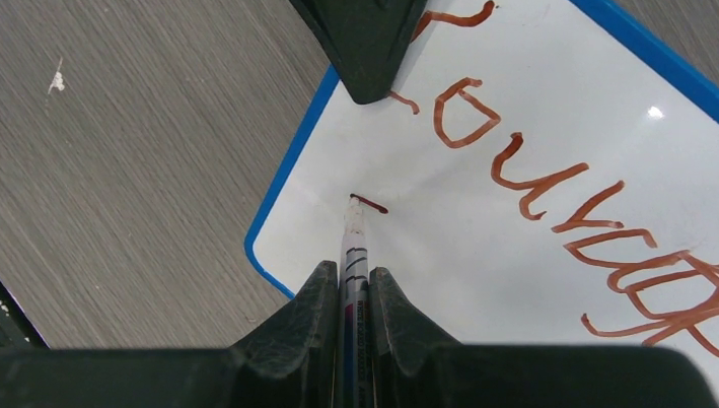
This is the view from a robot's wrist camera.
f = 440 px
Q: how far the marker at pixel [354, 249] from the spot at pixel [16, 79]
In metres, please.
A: 0.258
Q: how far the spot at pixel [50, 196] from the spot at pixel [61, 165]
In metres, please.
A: 0.020
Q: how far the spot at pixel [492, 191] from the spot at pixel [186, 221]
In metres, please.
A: 0.198
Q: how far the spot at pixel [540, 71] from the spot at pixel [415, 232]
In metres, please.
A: 0.082
